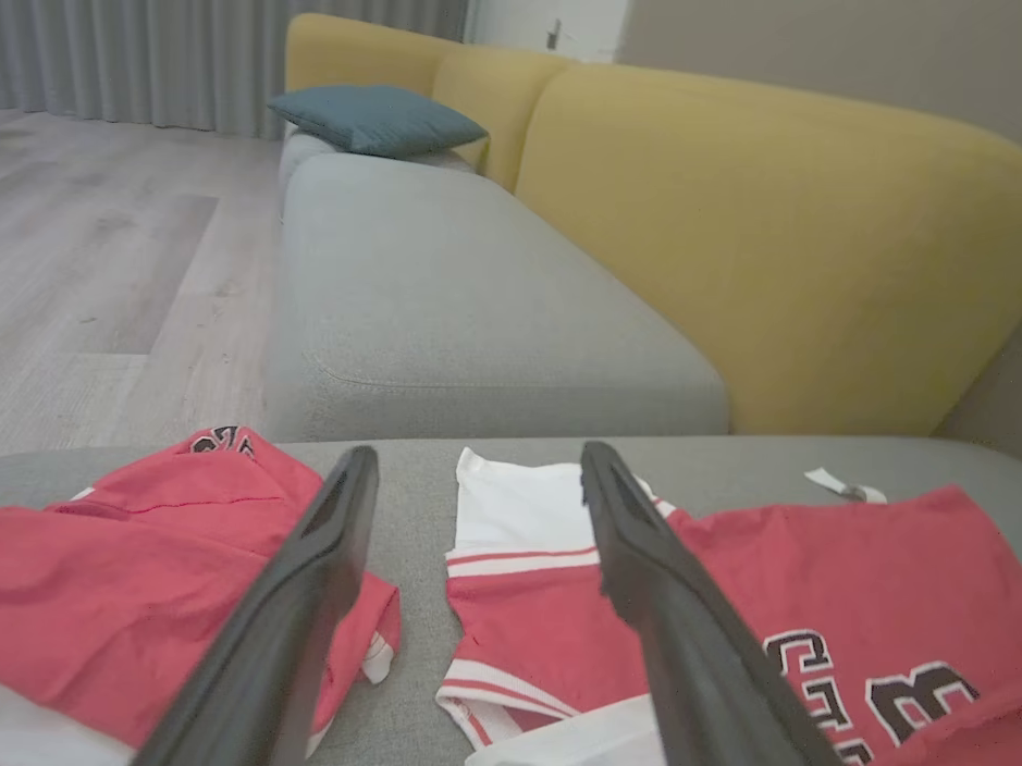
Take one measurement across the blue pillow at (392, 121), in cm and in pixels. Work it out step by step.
Real size ≈ 64.9 cm
Endpoints: (269, 104), (485, 135)
Apparent size = sqrt((485 - 269)^2 + (135 - 104)^2) = 218 px
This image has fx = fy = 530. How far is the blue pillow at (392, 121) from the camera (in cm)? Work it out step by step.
Distance from the camera = focal length * real size / apparent size = 530 * 64.9 / 218 = 157.8 cm
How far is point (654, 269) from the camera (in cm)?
91.7
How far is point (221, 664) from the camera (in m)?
0.064
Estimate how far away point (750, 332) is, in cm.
72.1
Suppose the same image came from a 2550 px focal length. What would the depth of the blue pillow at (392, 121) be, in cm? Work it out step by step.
Distance from the camera = focal length * real size / apparent size = 2550 * 64.9 / 218 = 759.2 cm
